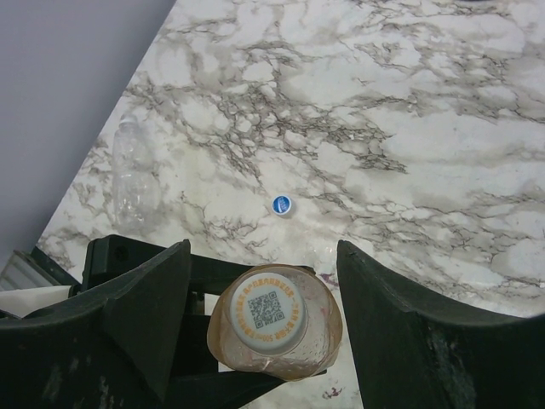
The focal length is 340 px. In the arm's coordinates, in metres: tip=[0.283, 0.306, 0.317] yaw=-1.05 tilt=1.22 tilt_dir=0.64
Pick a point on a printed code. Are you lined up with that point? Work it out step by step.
Printed code: at (266, 310)
Going straight down, the gripper lands at: (284, 261)
Error right in the image ≈ 0.006 m (measured parallel to the ground, though from here the point appears left of the landing spot)
Error up in the image ≈ -0.025 m
Image right, in the arm's axes = (cos(yaw), sin(yaw)) = (cos(-1.05), sin(-1.05)) = (0.498, -0.867)
Image up, in the arm's axes = (-sin(yaw), cos(yaw)) = (0.867, 0.498)
Move = error right · image right + error up · image up = 0.006 · (0.498, -0.867) + (-0.025) · (0.867, 0.498) = (-0.019, -0.018) m
Goal = tip + move = (0.283, 0.306) + (-0.019, -0.018) = (0.264, 0.288) m
Distance to move = √((-0.019)² + (-0.018)²) = 0.026 m
Lined up (within 0.02 m)? 0.026 ≥ 0.02, so no
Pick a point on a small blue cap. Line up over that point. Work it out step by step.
Small blue cap: at (283, 202)
Going straight down, the gripper lands at: (284, 261)
Error right in the image ≈ -0.080 m
Error up in the image ≈ 0.126 m
Image right, in the arm's axes = (cos(yaw), sin(yaw)) = (cos(-1.05), sin(-1.05)) = (0.498, -0.867)
Image up, in the arm's axes = (-sin(yaw), cos(yaw)) = (0.867, 0.498)
Move = error right · image right + error up · image up = -0.080 · (0.498, -0.867) + 0.126 · (0.867, 0.498) = (0.069, 0.132) m
Goal = tip + move = (0.283, 0.306) + (0.069, 0.132) = (0.352, 0.438) m
Distance to move = √(0.069² + 0.132²) = 0.149 m
Lined up already (within 0.02 m)? 0.149 ≥ 0.02, so no
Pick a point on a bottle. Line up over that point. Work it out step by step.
Bottle: at (275, 325)
Going straight down, the gripper lands at: (284, 261)
Error right in the image ≈ 0.010 m (measured parallel to the ground, though from here the point appears left of the landing spot)
Error up in the image ≈ -0.031 m
Image right, in the arm's axes = (cos(yaw), sin(yaw)) = (cos(-1.05), sin(-1.05)) = (0.498, -0.867)
Image up, in the arm's axes = (-sin(yaw), cos(yaw)) = (0.867, 0.498)
Move = error right · image right + error up · image up = 0.010 · (0.498, -0.867) + (-0.031) · (0.867, 0.498) = (-0.022, -0.024) m
Goal = tip + move = (0.283, 0.306) + (-0.022, -0.024) = (0.261, 0.282) m
Distance to move = √((-0.022)² + (-0.024)²) = 0.033 m
Lined up already (within 0.02 m)? 0.033 ≥ 0.02, so no
